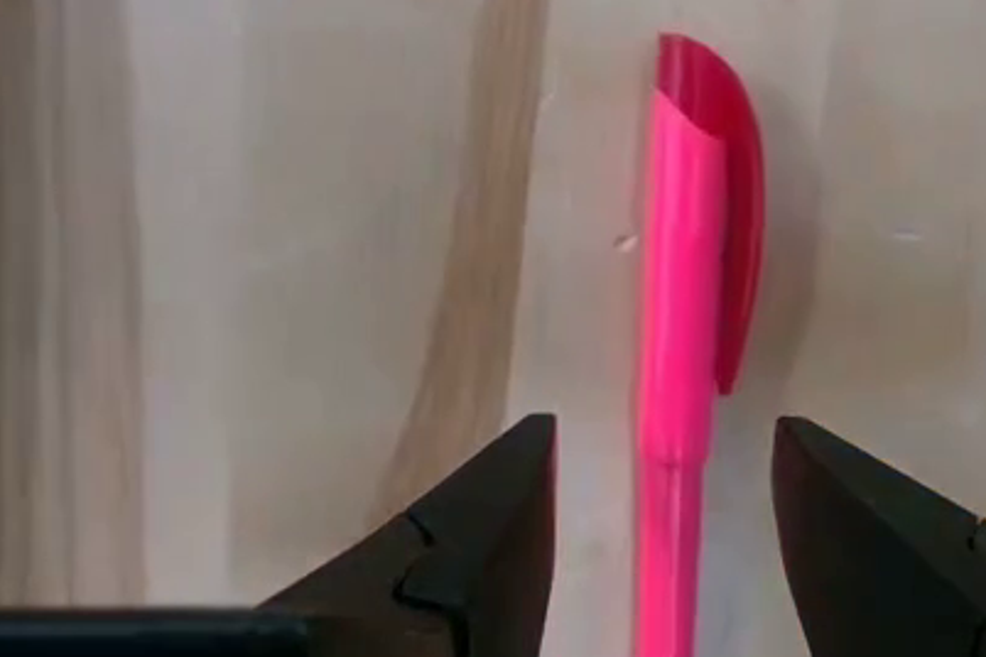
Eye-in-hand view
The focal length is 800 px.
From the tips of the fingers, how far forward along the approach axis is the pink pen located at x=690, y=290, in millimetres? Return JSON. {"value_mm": 16}
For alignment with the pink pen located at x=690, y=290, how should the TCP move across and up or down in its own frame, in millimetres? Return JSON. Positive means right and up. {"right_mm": 2, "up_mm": 19}
